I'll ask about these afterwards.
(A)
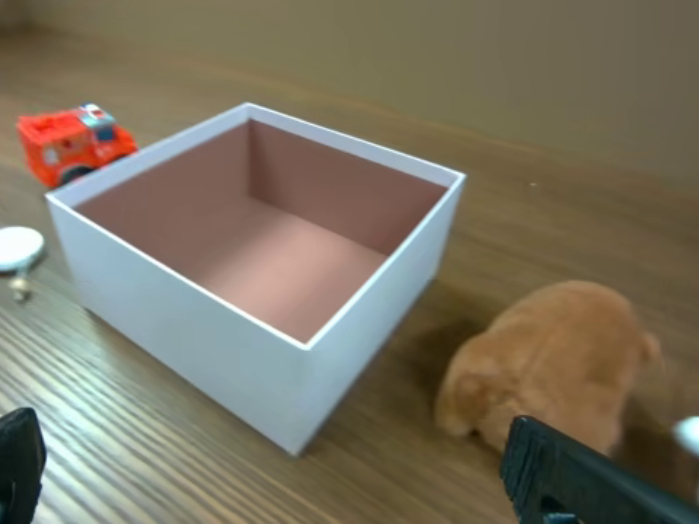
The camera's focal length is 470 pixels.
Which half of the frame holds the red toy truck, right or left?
left
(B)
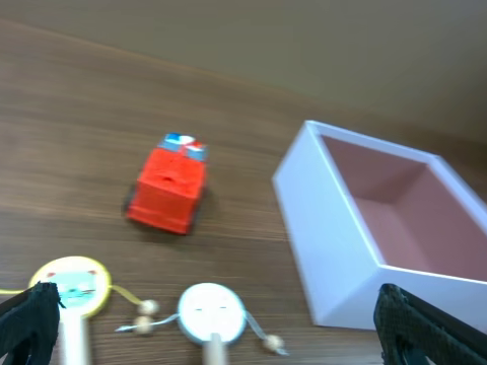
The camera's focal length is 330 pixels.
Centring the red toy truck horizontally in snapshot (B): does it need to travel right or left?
right
